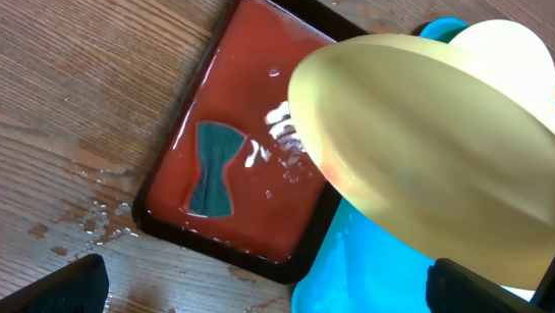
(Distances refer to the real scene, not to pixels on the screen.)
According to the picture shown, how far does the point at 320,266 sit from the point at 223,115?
206 mm

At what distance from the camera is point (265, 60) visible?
1.145 ft

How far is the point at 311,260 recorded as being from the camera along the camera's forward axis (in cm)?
35.9

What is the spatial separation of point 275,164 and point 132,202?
0.150m

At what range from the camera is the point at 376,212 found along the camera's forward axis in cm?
25.4

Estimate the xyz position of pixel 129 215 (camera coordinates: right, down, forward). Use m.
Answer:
(-0.149, 0.060, 0.329)

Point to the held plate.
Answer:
[430, 165]

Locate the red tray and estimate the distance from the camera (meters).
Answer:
[237, 94], 0.345 meters

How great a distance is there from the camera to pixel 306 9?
1.130 feet

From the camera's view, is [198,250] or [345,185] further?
[198,250]

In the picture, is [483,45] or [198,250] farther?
[483,45]

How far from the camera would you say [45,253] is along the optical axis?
0.311 metres

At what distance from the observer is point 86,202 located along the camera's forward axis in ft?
1.042

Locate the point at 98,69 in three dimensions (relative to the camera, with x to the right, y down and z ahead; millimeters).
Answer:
(-173, -83, 312)

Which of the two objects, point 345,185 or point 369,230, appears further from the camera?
point 369,230

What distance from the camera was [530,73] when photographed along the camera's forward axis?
0.439 m

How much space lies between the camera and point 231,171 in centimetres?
34.9

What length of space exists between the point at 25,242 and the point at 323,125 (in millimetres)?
298

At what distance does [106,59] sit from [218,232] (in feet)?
0.676
